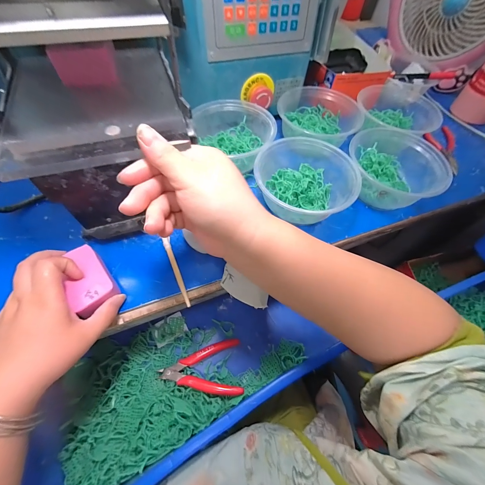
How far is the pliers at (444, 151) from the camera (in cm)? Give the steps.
Opposite edges: (424, 133), (457, 173)
Actual span parallel to the image plane: about 9.2 cm
Span in pixels = sqrt((457 - 424)^2 + (173 - 133)^2) = 52 px
Focal length: about 240 px
Depth = focal length * actual span / span in pixels = 240 * 9.2 / 52 = 42.5 cm
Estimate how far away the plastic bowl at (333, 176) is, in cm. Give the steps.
Opposite edges: (253, 175), (361, 176)
Actual span parallel to the image plane: about 15.2 cm
Span in pixels = sqrt((361 - 253)^2 + (176 - 175)^2) = 108 px
Depth = focal length * actual span / span in pixels = 240 * 15.2 / 108 = 33.8 cm
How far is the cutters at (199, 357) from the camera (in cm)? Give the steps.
Opposite edges: (159, 371), (244, 392)
Actual span parallel to the image plane: about 12.8 cm
Span in pixels = sqrt((244 - 159)^2 + (392 - 371)^2) = 88 px
Depth = focal length * actual span / span in pixels = 240 * 12.8 / 88 = 34.9 cm
